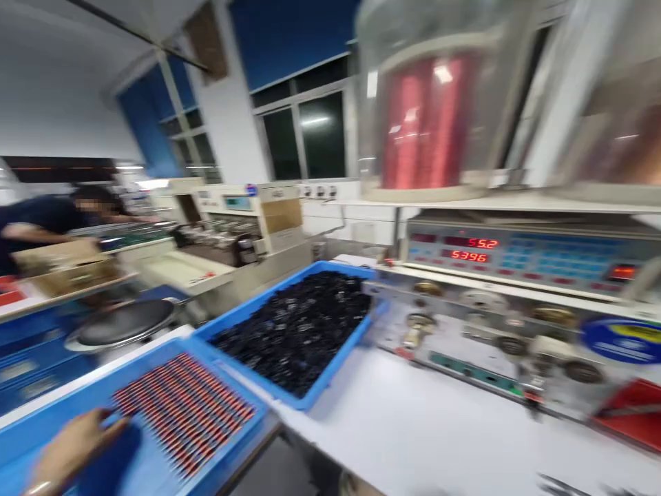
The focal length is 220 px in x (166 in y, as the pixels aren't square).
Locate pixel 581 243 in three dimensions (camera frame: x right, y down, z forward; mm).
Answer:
(291, -7, 237)

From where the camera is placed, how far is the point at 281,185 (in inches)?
49.12

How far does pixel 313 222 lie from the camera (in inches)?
79.50

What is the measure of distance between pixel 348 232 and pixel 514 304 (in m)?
1.651

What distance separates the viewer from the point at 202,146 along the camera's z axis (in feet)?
13.176

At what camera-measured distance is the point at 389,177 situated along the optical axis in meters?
0.384

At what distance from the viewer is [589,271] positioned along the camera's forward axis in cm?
24.5

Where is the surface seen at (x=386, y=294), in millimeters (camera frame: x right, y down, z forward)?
(99, 108, 369)

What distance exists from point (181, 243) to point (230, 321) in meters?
1.216

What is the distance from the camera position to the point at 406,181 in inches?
14.93

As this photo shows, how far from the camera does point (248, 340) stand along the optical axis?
0.567 metres

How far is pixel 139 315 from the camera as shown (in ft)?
3.055

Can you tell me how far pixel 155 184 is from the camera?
6.686 feet

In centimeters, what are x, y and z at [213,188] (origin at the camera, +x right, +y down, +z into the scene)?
(-68.0, -45.8, 130.7)
